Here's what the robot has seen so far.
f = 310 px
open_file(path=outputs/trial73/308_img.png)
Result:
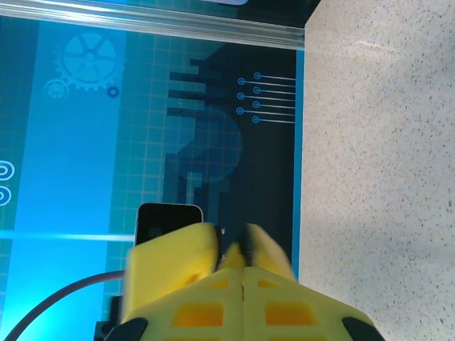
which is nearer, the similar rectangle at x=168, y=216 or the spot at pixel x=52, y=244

similar rectangle at x=168, y=216

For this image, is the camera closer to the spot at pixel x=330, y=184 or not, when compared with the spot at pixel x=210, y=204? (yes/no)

Yes.

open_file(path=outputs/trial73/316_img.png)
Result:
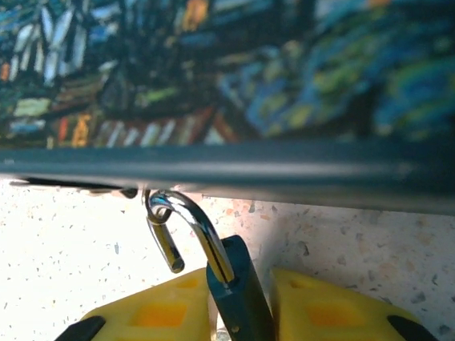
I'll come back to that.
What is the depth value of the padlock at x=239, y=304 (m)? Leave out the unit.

0.071

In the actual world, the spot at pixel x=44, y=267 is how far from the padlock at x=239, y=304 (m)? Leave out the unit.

0.137

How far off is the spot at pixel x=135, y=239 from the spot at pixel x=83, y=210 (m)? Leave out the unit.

0.041

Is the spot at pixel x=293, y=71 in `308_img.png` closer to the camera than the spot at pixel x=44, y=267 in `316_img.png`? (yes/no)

No.

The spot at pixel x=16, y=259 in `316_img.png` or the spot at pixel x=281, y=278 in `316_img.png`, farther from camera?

spot at pixel x=16, y=259 in `316_img.png`

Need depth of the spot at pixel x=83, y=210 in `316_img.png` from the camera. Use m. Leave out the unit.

0.156

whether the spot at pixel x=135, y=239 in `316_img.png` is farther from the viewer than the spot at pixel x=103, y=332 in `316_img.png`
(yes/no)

Yes.

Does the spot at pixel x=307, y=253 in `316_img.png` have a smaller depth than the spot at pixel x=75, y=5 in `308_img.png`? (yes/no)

Yes.

